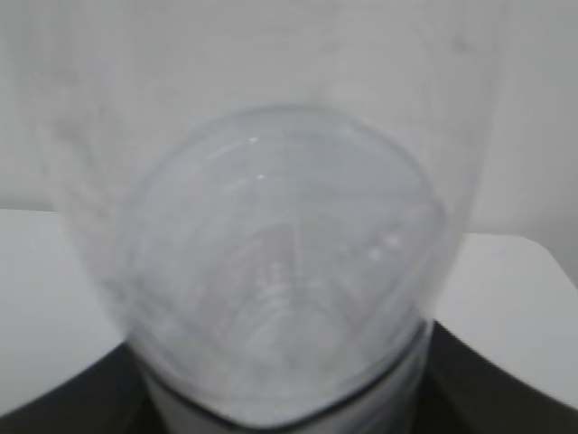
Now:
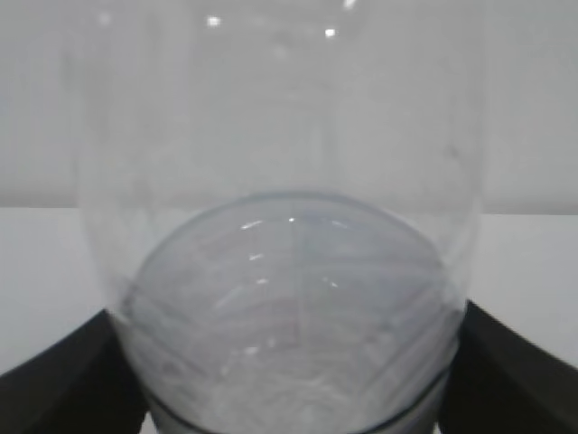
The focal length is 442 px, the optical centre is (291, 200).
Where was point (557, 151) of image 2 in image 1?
[441, 192]
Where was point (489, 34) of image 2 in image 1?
[395, 119]
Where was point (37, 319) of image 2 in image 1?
[98, 285]
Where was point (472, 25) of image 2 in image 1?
[385, 113]
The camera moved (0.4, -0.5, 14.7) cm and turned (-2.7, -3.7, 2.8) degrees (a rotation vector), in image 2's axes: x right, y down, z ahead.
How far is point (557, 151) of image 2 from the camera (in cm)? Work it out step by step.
Same point in image 1: (441, 192)
Lens distortion: small
Without the rotation = (441, 192) rotated by (2.7, 3.7, -2.8) degrees = (473, 162)
Parallax in x = 473 - 557 = -84 px
Pixels from centre = 473 - 291 = 182 px
Depth = (focal length × move right - pixels from centre × move ahead) / parallax = (442 × 0.4 - 182 × 14.7) / (-84) = (176.8 - 2675.4) / (-84) = -2498.6 / (-84) = 29.7 cm
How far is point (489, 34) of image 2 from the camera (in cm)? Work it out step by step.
Same point in image 1: (395, 119)
Lens distortion: small
Without the rotation = (395, 119) rotated by (2.7, 3.7, -2.8) degrees = (422, 90)
Parallax in x = 422 - 489 = -67 px
Pixels from centre = 422 - 291 = 131 px
Depth = (focal length × move right - pixels from centre × move ahead) / parallax = (442 × 0.4 - 131 × 14.7) / (-67) = (176.8 - 1925.7) / (-67) = -1748.9 / (-67) = 26.1 cm
